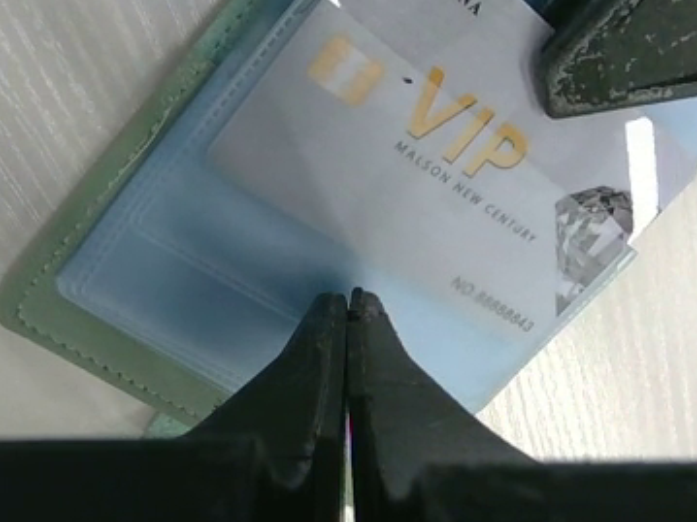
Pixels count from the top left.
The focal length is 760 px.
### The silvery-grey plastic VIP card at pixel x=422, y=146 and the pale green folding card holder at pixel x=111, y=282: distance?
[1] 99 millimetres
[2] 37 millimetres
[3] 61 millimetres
3

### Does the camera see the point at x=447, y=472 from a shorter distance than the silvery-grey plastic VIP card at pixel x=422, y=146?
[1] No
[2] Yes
2

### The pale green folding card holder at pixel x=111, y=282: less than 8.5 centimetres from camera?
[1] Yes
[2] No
2

